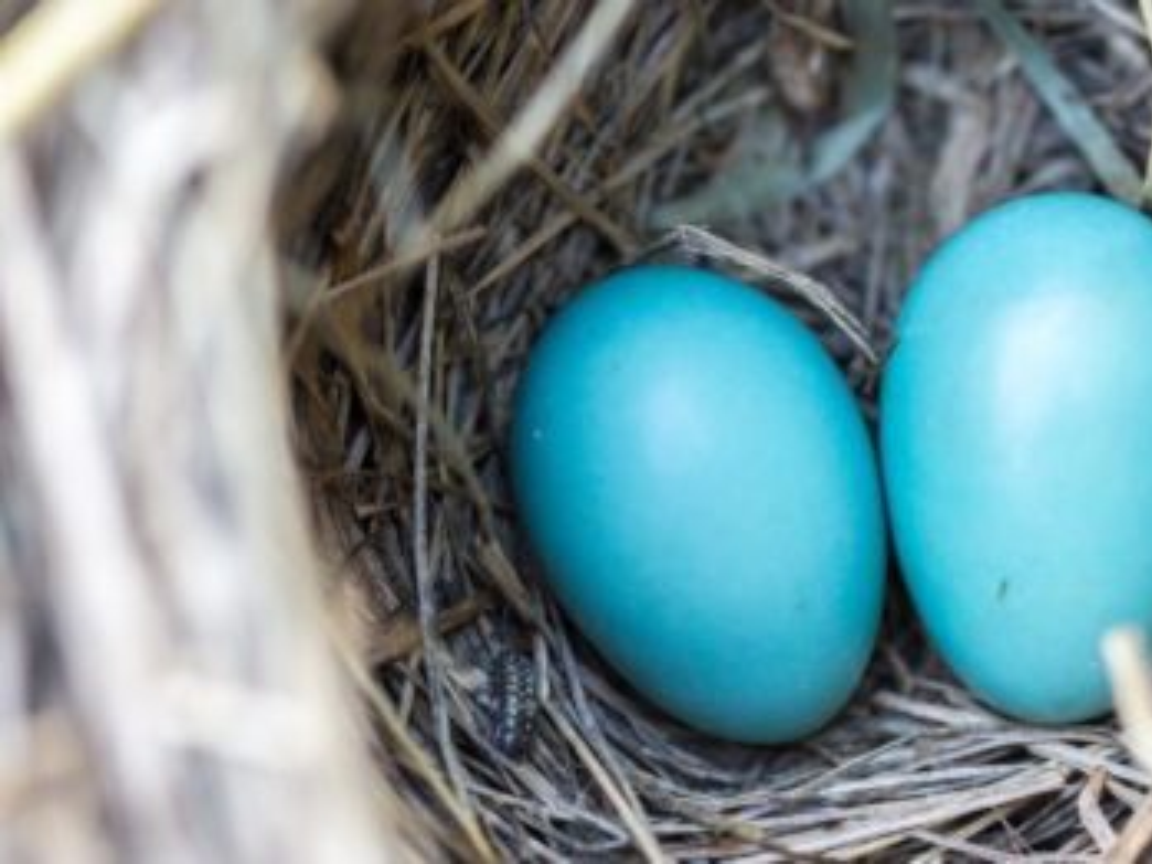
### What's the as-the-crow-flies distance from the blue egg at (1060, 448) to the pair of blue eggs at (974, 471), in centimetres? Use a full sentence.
The real-world distance between the blue egg at (1060, 448) and the pair of blue eggs at (974, 471) is approximately 0.5 centimetres.

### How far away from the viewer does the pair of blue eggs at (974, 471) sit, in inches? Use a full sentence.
The range from the camera to the pair of blue eggs at (974, 471) is 7.1 inches.

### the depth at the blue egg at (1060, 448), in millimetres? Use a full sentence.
The distance between the lens and the blue egg at (1060, 448) is 178 millimetres.

